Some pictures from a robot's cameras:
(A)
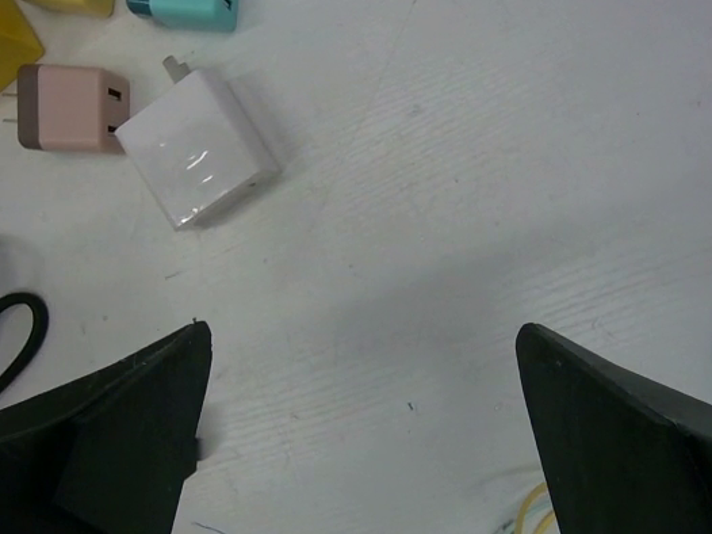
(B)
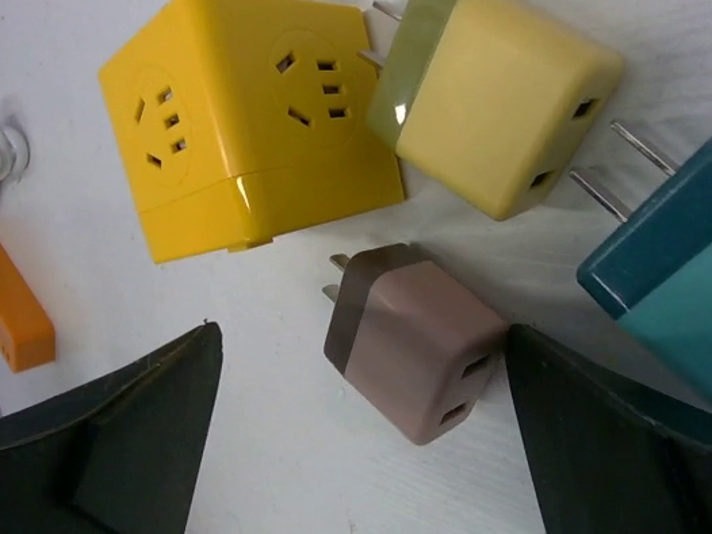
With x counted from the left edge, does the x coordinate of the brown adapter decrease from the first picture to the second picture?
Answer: no
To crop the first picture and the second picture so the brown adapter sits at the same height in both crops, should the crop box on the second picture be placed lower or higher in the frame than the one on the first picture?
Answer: lower
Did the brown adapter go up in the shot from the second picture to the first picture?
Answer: yes
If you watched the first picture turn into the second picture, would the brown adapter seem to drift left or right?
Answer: right
